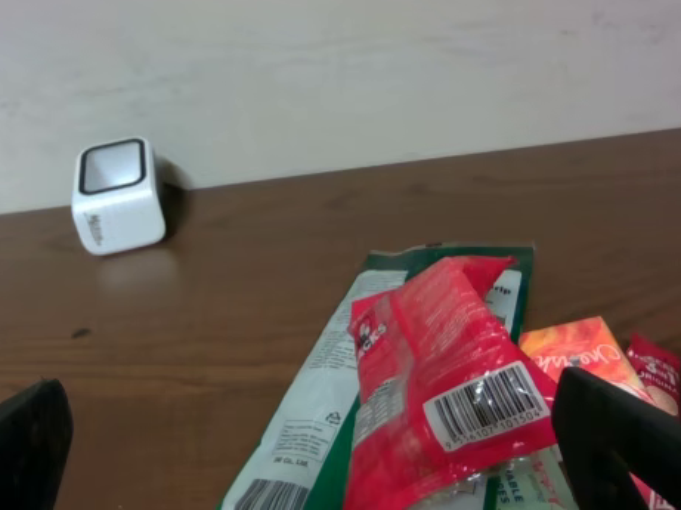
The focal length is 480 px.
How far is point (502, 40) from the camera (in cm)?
53.1
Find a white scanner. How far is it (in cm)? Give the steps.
Location: (117, 198)
Opposite edges: (71, 206), (160, 188)
Size in the image = √((160 - 71)² + (206 - 188)²) = 91 px
True size ≈ 9.1 cm
Distance from the camera = focal length · true size / size in the image = 480 · 9.1 / 91 = 48.0 cm
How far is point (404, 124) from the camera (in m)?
0.583
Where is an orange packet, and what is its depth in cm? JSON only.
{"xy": [581, 349], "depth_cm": 26.4}
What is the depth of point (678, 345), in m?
0.300
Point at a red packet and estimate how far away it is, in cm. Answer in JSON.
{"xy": [448, 364], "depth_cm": 20.0}
